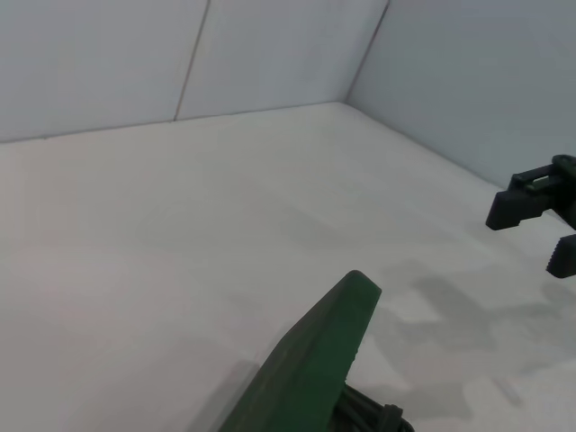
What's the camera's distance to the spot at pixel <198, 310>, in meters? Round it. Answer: 0.31 meters.
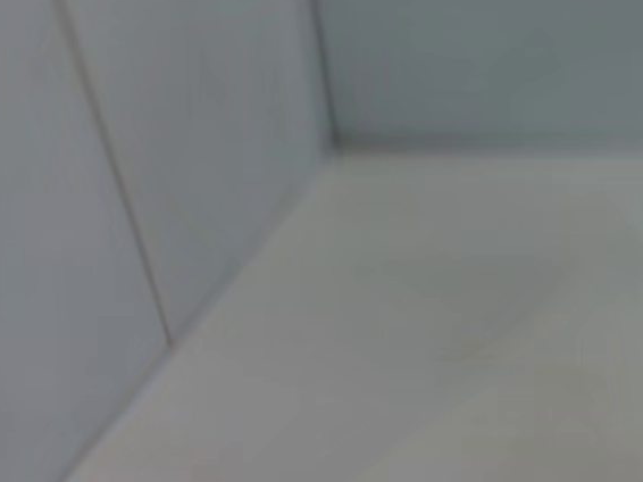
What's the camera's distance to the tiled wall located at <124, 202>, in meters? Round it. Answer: 0.43 meters.
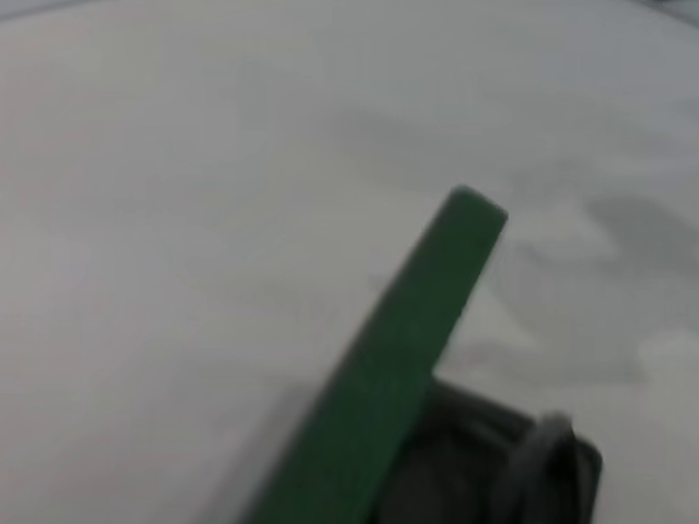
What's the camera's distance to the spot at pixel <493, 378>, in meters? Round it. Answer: 0.35 meters.
